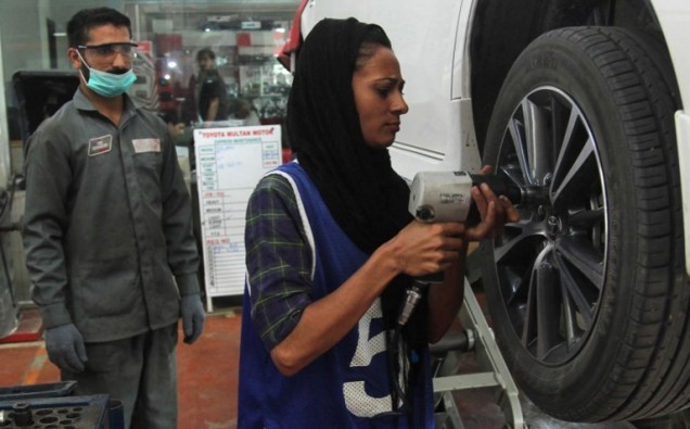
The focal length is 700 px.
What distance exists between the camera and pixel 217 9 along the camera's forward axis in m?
6.65

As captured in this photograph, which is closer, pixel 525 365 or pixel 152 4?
pixel 525 365

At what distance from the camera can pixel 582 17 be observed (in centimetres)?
178

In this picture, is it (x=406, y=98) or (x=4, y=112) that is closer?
(x=406, y=98)

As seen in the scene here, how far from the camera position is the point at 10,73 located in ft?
18.3

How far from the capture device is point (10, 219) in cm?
472

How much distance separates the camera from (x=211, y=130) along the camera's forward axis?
16.8 ft

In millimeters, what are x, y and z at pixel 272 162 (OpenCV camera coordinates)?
(-528, -381, 5125)

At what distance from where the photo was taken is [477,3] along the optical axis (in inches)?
73.2

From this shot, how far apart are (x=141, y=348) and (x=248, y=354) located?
119 centimetres

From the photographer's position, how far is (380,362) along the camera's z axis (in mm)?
1408

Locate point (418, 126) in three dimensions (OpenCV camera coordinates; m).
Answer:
(0.24, -0.29, 2.34)

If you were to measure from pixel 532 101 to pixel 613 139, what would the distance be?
335 millimetres

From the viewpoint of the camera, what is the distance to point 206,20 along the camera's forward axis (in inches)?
261

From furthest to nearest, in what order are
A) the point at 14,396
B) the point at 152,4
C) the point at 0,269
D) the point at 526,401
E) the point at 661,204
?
the point at 152,4
the point at 0,269
the point at 526,401
the point at 14,396
the point at 661,204

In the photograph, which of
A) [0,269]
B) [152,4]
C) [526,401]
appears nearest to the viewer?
[526,401]

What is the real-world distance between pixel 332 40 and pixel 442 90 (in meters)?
0.78

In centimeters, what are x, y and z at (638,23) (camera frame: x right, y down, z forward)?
(70, -46, 167)

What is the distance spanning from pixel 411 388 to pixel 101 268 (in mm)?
1319

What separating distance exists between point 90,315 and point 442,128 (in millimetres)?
1316

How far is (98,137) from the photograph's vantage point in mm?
2330

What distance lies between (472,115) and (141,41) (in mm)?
5122

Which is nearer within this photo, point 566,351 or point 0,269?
point 566,351
